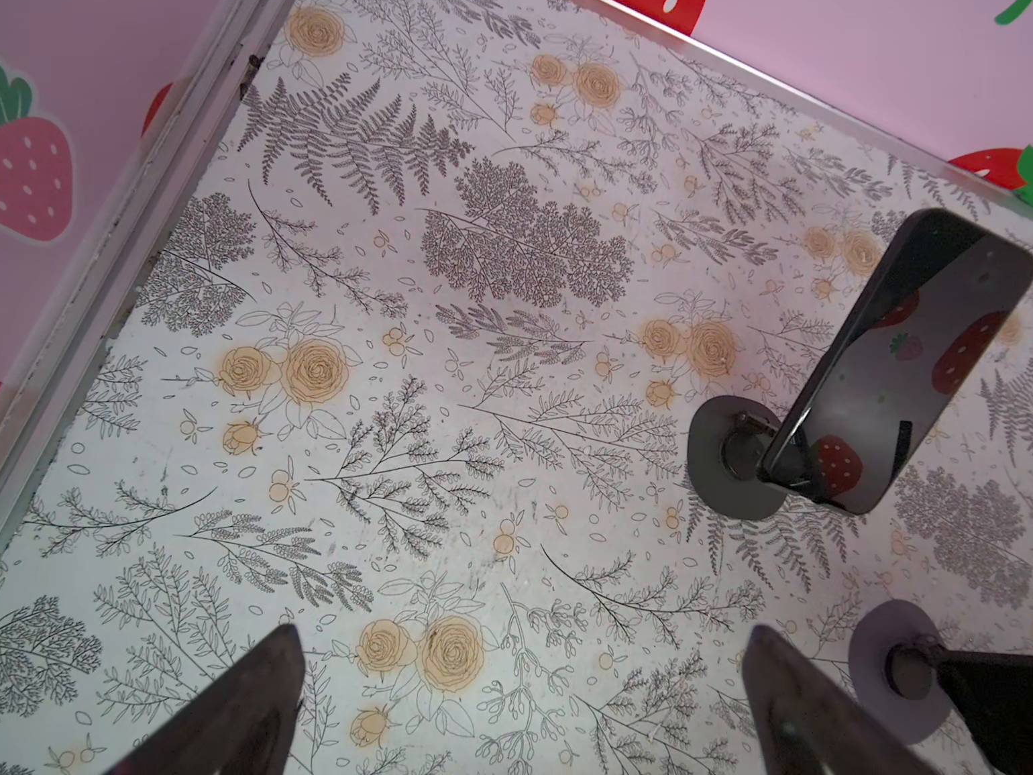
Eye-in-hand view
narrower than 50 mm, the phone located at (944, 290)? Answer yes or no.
No

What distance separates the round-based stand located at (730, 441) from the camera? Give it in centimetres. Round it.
Roughly 31 cm

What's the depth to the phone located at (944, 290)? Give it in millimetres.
Roughly 217 mm

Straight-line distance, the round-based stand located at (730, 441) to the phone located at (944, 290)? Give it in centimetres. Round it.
Roughly 14 cm

